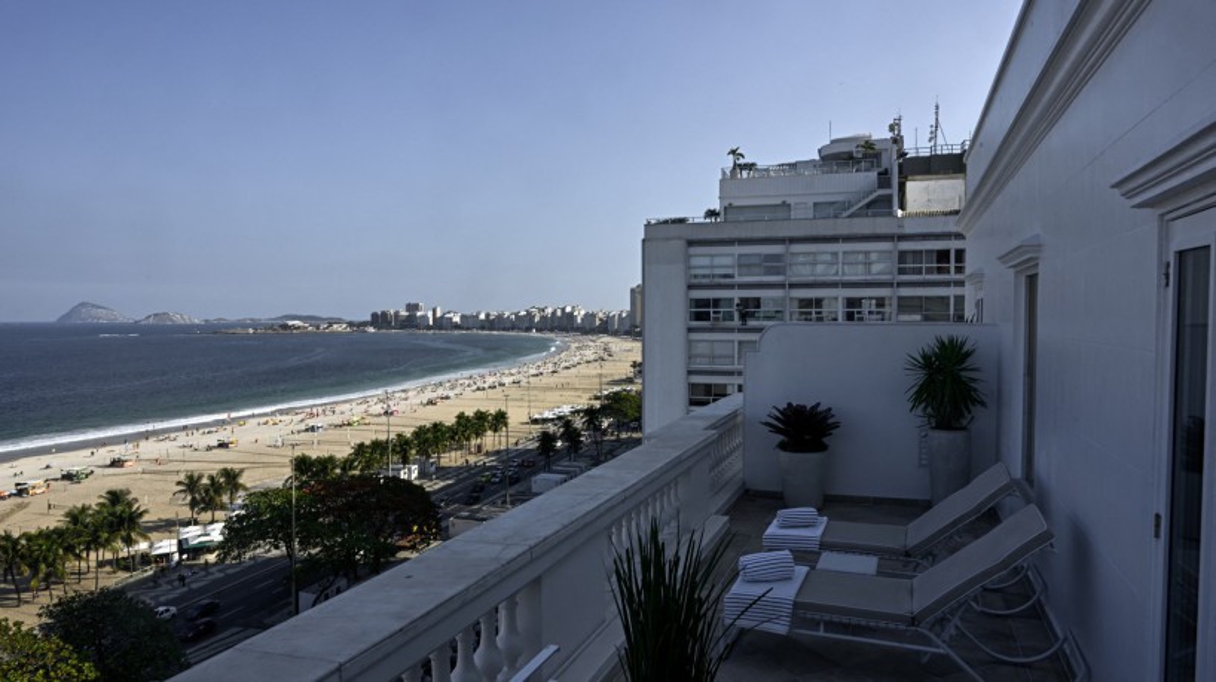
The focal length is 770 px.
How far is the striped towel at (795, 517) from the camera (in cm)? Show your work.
Edge pixels: (775, 518), (819, 516)
Actual size ≈ 33.7 cm
Apparent size = sqrt((819 - 775)^2 + (518 - 516)^2) = 44 px
Depth = focal length * actual size / apparent size = 770 * 33.7 / 44 = 589.8 cm
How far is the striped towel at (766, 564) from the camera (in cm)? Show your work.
Edge pixels: (738, 569), (796, 565)
Actual size ≈ 33.5 cm
Apparent size = sqrt((796 - 738)^2 + (569 - 565)^2) = 58 px
Depth = focal length * actual size / apparent size = 770 * 33.5 / 58 = 444.7 cm
